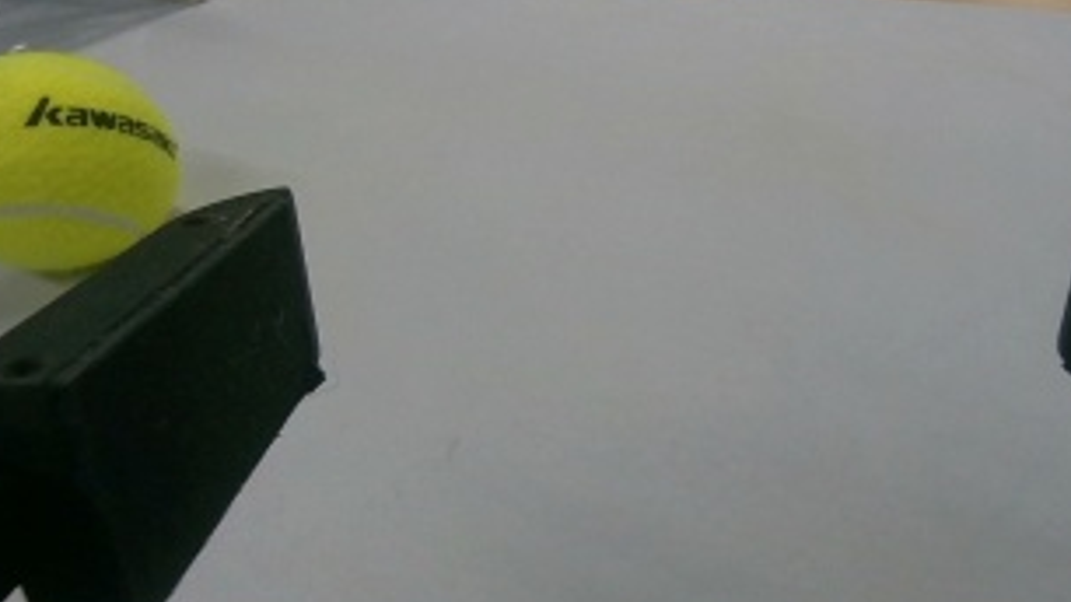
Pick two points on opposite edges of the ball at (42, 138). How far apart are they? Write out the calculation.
Physical span ≈ 6.3 cm
Opposite edges: (42, 54), (42, 271)
Span in pixels = 271 − 54 = 217 px
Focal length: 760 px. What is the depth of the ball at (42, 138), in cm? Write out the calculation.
Depth = focal length × physical span ÷ span in pixels = 760 × 6.3 ÷ 217 = 22.1 cm
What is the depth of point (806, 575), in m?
0.149
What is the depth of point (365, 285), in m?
0.230
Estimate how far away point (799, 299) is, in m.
0.215
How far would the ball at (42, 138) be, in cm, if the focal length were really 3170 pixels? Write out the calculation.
Depth = focal length × physical span ÷ span in pixels = 3170 × 6.3 ÷ 217 = 92.0 cm
